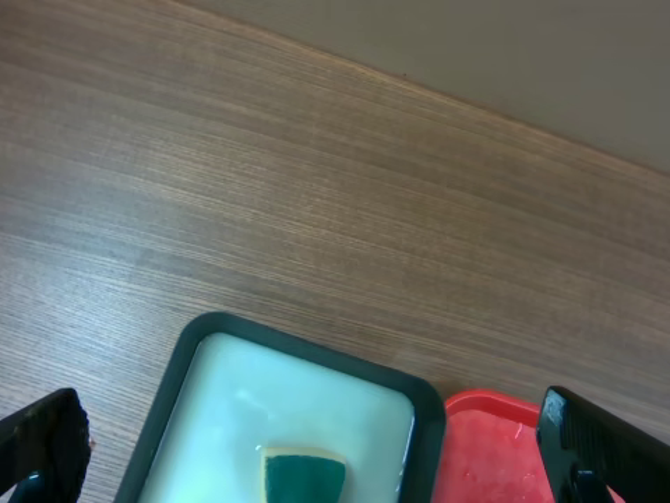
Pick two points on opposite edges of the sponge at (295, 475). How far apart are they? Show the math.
Physical span ≈ 5.3 cm
Endpoints: (263, 475), (345, 475)
Apparent span = 345 - 263 = 82 px
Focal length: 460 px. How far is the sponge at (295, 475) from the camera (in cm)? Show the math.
Distance from the camera = focal length × physical span / apparent span = 460 × 5.3 / 82 = 29.7 cm
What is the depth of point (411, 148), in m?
0.420
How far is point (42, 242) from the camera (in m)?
0.348
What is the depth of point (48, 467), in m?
0.083
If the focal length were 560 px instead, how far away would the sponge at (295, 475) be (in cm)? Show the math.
Distance from the camera = focal length × physical span / apparent span = 560 × 5.3 / 82 = 36.2 cm
